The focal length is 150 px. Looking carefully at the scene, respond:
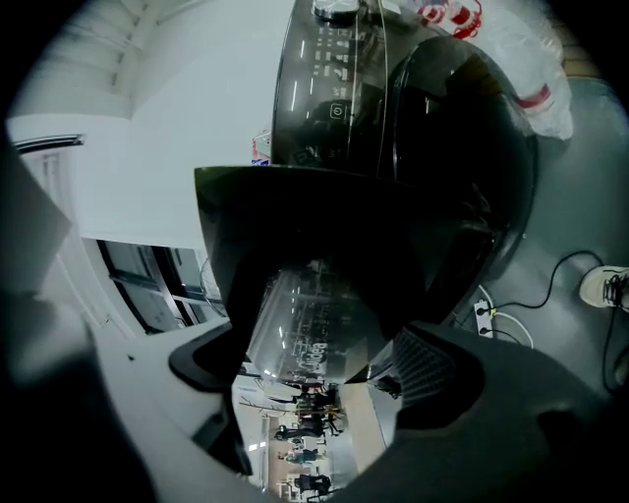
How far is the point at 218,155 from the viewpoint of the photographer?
672 mm

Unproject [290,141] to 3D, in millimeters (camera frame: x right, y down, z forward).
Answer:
(-31, -132, 161)

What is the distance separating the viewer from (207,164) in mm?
691

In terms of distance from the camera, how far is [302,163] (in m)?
0.173

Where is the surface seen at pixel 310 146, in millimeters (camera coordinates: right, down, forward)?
(-6, -126, 164)

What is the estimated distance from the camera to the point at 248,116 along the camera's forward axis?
1.906 feet

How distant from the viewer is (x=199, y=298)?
64.16 inches

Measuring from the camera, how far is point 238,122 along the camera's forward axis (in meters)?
0.587

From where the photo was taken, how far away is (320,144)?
16.3 cm

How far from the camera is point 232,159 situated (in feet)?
2.274

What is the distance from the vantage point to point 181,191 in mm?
797
